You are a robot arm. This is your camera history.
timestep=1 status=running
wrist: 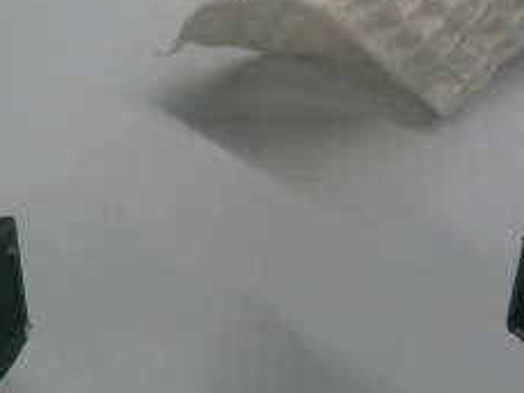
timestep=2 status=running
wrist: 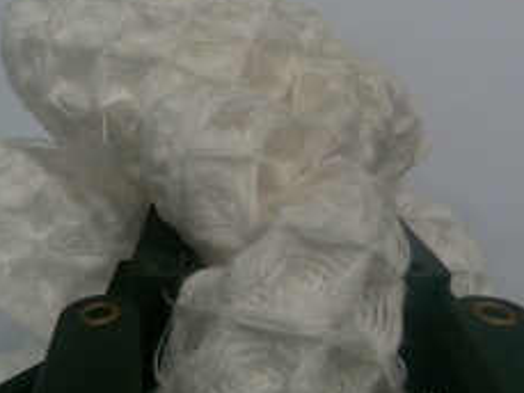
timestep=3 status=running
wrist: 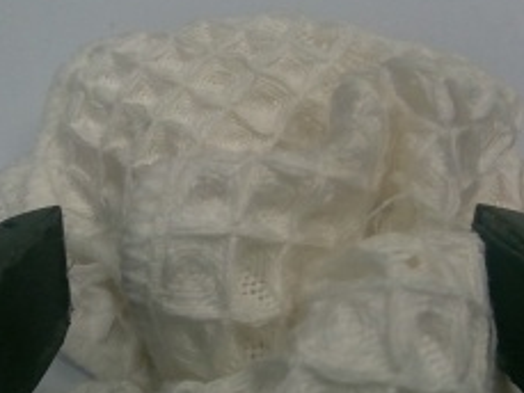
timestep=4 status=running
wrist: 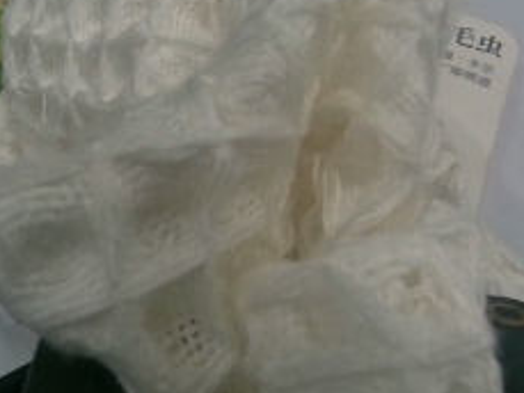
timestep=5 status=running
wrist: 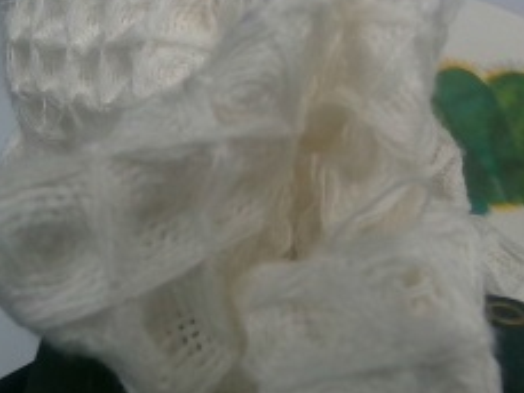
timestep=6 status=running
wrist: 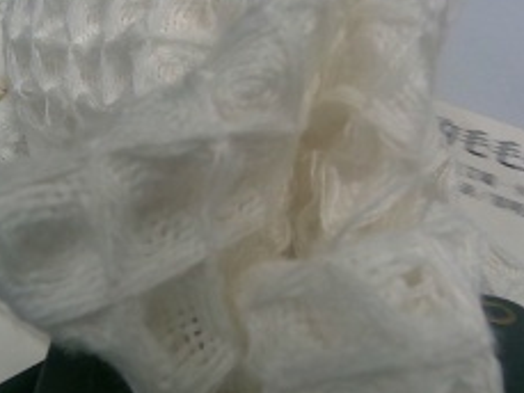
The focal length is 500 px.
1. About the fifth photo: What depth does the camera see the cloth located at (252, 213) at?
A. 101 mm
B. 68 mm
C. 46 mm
B
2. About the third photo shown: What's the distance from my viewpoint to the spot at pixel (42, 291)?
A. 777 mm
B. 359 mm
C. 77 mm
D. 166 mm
C
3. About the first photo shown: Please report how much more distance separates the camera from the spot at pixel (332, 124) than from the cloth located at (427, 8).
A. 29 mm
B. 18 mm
A
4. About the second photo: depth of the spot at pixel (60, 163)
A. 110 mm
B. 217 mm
A
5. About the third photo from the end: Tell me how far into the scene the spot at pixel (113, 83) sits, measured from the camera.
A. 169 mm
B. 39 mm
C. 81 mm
C
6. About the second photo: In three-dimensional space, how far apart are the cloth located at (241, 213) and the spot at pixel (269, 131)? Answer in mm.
15 mm
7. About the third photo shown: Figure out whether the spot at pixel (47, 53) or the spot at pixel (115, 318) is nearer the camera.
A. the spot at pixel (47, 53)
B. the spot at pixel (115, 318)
B
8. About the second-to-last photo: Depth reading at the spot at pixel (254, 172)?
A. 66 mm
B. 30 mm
A
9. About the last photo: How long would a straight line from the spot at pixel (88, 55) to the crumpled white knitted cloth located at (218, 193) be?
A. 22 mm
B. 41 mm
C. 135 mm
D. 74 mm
B
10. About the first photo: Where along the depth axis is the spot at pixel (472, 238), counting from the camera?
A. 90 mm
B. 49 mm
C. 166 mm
C
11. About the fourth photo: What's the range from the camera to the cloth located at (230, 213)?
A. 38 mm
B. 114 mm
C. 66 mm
C
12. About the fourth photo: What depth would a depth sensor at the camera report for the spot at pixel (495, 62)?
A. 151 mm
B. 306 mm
A
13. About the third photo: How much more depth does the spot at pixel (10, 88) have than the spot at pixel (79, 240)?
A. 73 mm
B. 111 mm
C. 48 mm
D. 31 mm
C
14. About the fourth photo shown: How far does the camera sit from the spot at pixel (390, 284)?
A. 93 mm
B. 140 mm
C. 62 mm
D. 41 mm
C
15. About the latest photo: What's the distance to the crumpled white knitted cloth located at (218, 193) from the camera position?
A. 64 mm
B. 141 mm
A
